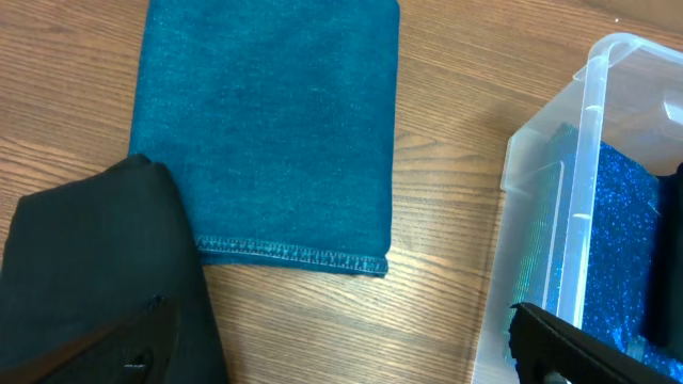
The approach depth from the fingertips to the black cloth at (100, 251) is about 0.120 meters.
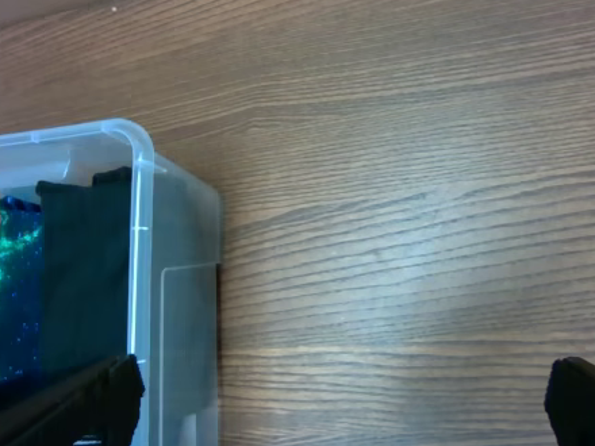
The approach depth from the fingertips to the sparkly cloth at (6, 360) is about 0.224 meters.
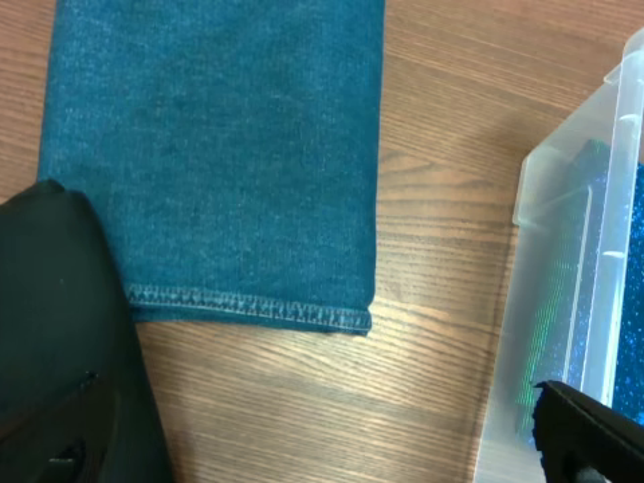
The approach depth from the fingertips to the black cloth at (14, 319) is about 0.115 meters.
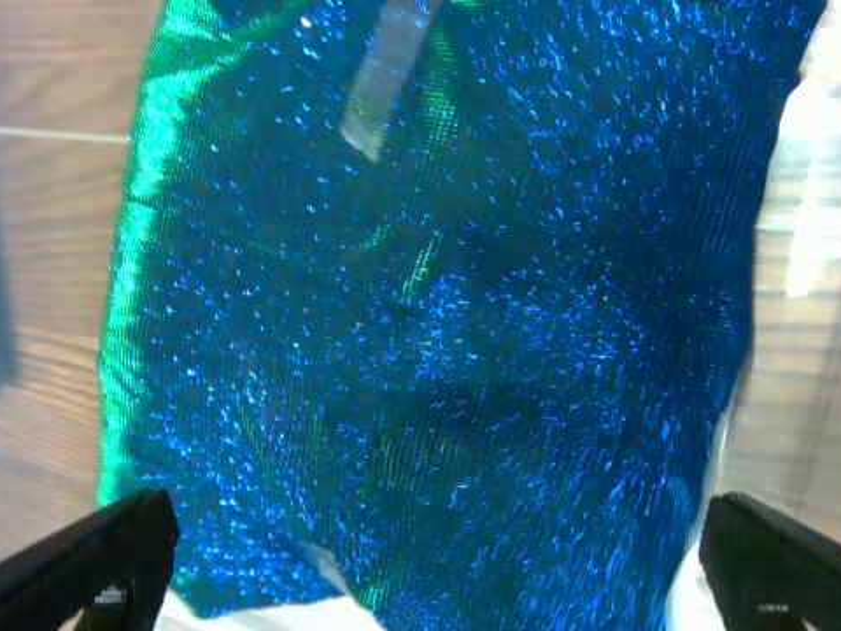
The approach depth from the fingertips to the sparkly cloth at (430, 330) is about 0.101 meters.
